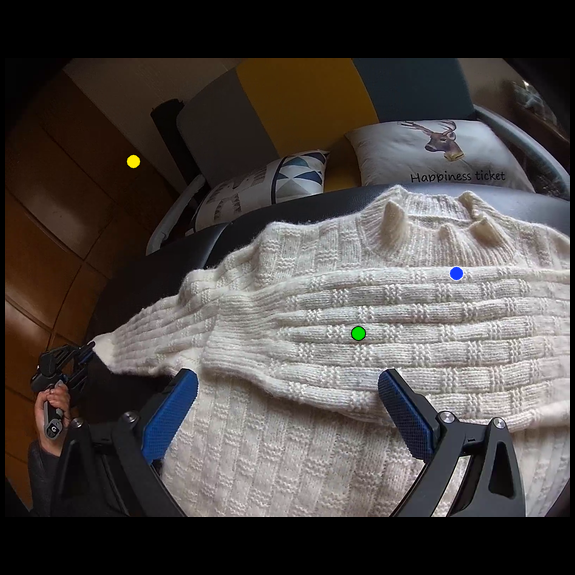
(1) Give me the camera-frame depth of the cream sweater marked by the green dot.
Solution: 14.5 centimetres
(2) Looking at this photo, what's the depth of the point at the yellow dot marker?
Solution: 83.4 centimetres
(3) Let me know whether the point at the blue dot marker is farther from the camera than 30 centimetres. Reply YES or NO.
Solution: NO
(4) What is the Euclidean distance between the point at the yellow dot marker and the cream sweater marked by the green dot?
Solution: 147.5 centimetres
